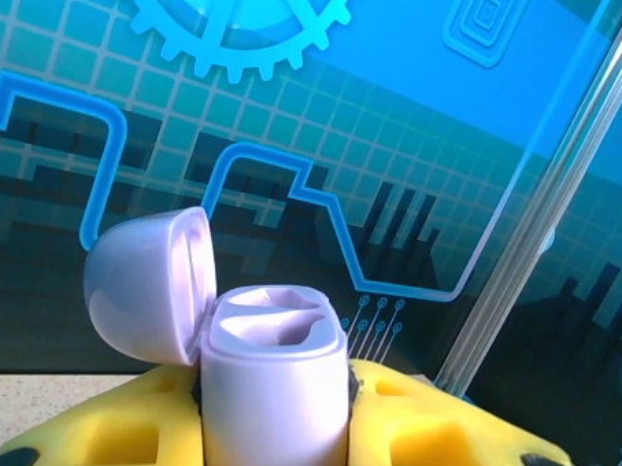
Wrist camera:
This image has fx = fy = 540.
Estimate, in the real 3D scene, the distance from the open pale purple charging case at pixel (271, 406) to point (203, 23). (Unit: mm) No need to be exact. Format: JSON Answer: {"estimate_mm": 482}
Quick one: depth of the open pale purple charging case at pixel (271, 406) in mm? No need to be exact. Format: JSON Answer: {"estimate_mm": 65}
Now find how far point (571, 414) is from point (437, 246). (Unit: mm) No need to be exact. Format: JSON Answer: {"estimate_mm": 306}
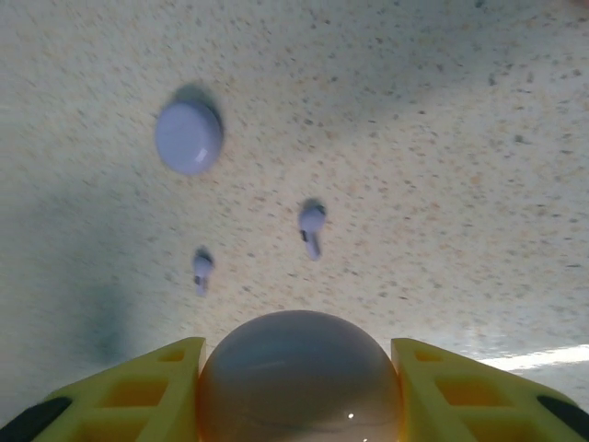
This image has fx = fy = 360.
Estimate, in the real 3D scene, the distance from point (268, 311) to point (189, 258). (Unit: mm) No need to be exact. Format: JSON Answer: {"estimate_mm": 75}
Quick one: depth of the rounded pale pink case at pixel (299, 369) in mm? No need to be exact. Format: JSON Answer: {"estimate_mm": 75}
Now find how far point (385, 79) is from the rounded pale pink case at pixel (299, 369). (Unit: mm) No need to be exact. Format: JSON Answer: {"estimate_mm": 169}
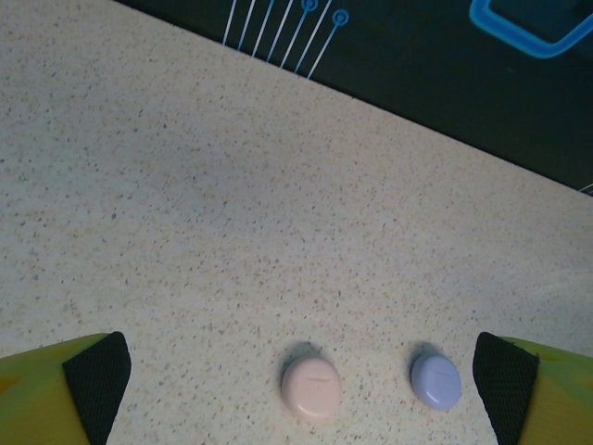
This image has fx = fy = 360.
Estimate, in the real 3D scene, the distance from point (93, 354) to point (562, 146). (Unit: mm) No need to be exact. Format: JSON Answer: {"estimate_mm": 632}
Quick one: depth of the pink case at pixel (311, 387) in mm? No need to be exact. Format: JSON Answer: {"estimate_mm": 280}
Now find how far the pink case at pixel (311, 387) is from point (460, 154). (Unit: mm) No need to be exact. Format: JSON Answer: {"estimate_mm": 396}
